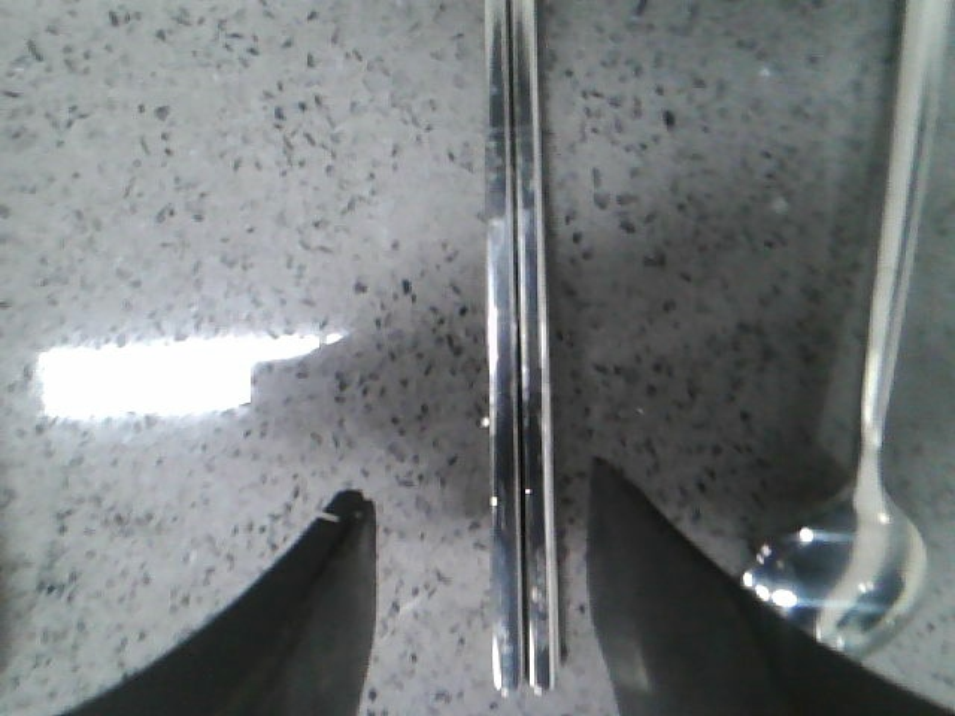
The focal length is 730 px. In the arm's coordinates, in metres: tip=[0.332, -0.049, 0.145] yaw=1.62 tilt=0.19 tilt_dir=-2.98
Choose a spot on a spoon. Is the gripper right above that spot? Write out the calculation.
Spoon: at (843, 575)
Spot straight below the gripper: (493, 469)
Error right in the picture ≈ 0.072 m
Error up in the picture ≈ -0.025 m
Picture right, in the arm's axes = (cos(yaw), sin(yaw)) = (cos(1.62), sin(1.62)) = (-0.049, 0.999)
Picture up, in the arm's axes = (-sin(yaw), cos(yaw)) = (-0.999, -0.049)
Move = error right · picture right + error up · picture up = 0.072 · (-0.049, 0.999) + (-0.025) · (-0.999, -0.049) = (0.021, 0.073) m
Target = tip + move = (0.332, -0.049) + (0.021, 0.073) = (0.353, 0.024) m
Length of the move = √(0.021² + 0.073²) = 0.076 m
Lined up (within 0.02 m)? 0.076 ≥ 0.02, so no
